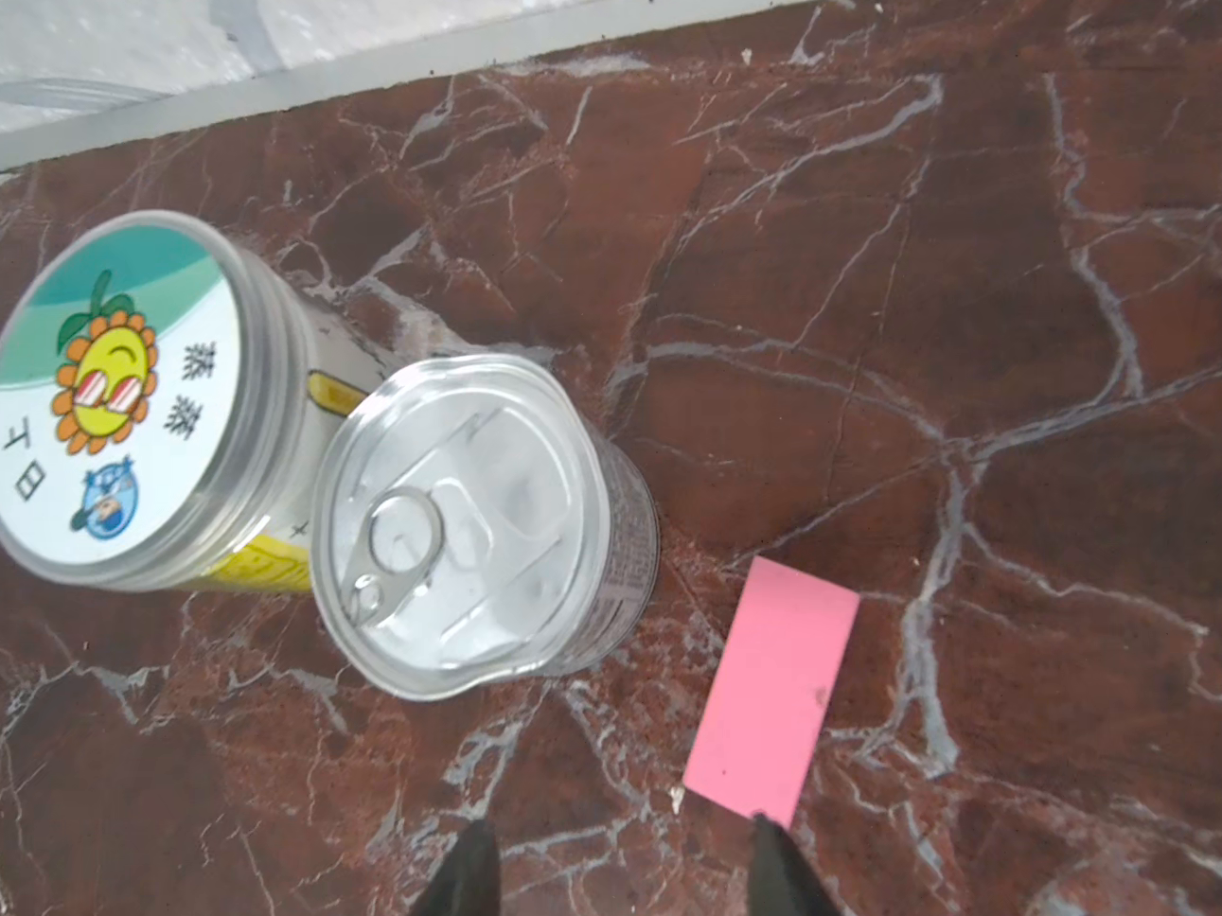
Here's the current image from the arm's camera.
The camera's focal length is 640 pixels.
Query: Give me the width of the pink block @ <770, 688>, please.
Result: about 29 millimeters
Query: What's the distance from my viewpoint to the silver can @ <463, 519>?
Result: about 145 millimeters
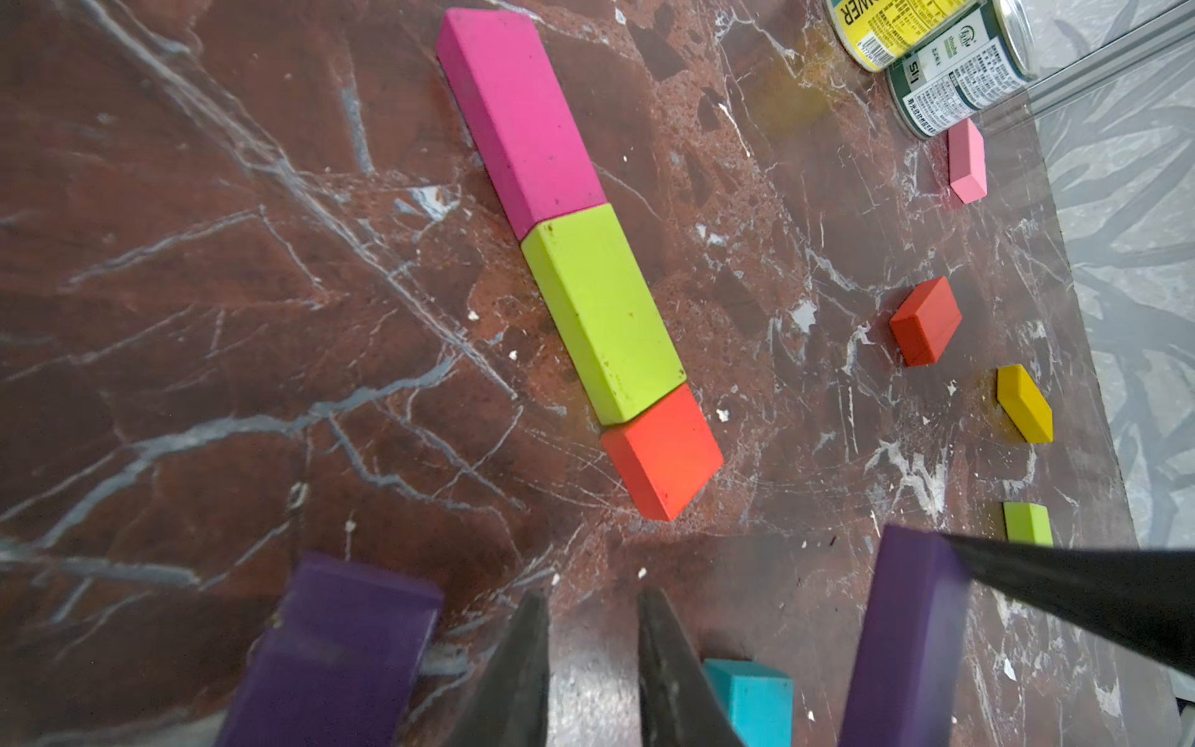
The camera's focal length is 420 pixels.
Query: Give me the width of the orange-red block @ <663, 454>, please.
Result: about 33 millimeters
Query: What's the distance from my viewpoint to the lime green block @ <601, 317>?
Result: about 125 millimeters
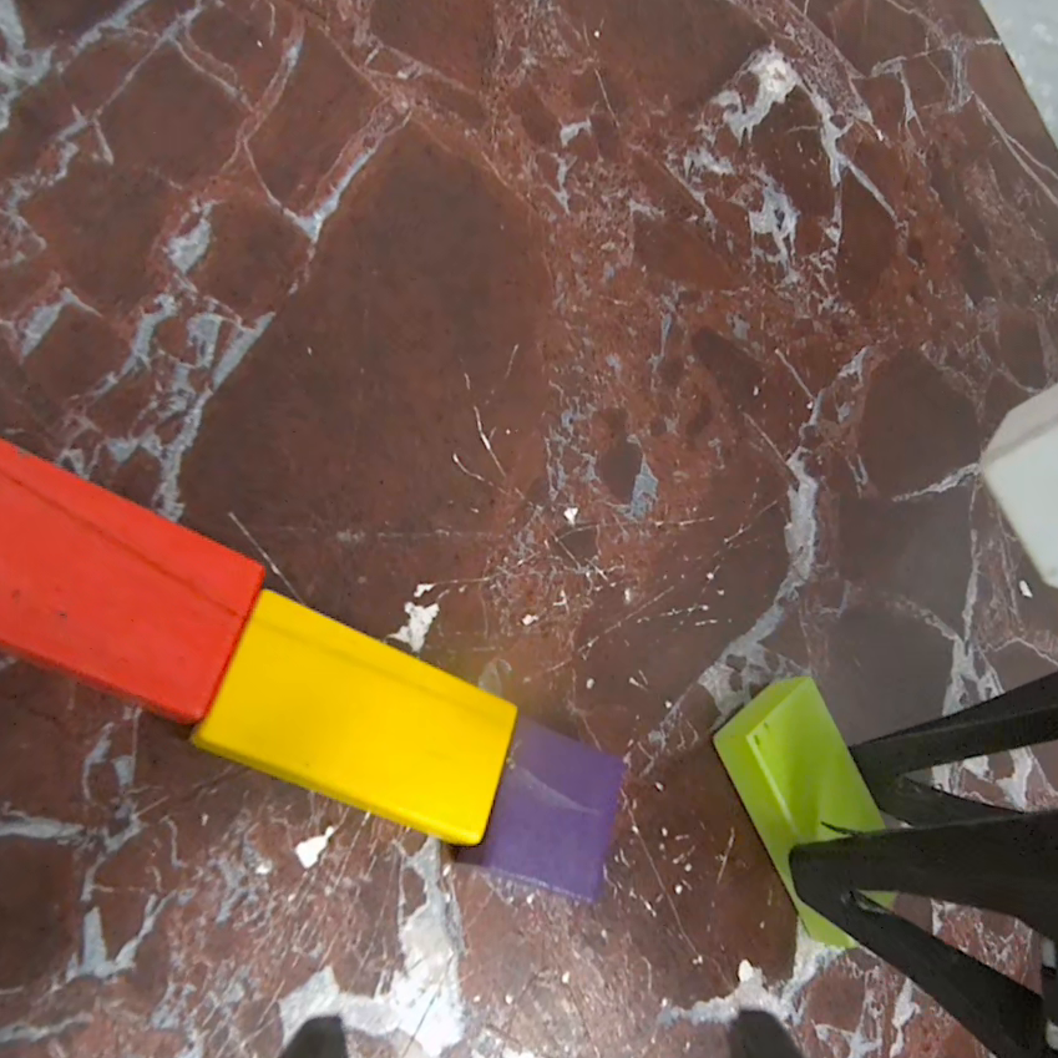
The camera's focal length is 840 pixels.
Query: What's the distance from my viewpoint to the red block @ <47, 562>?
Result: about 144 millimeters
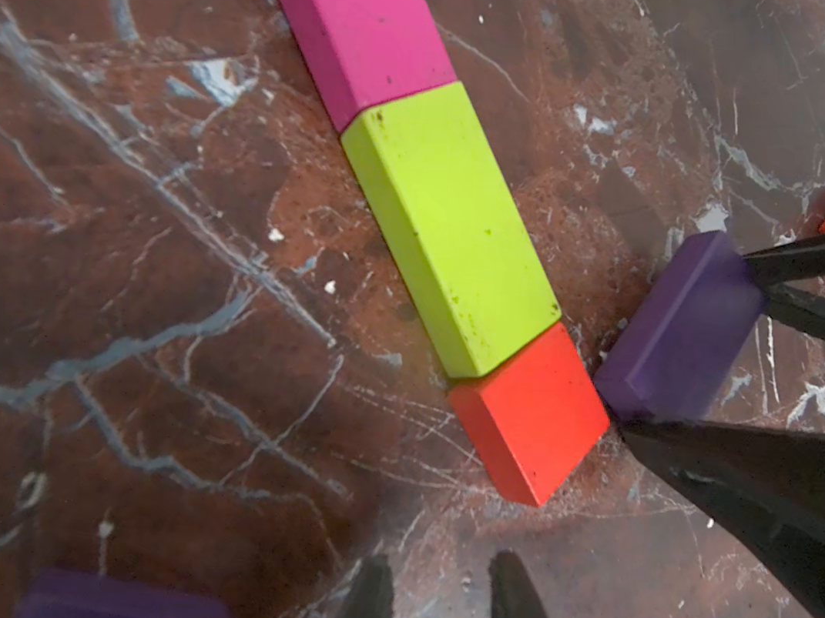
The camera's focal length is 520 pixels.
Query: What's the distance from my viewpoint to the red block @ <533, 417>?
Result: about 120 millimeters
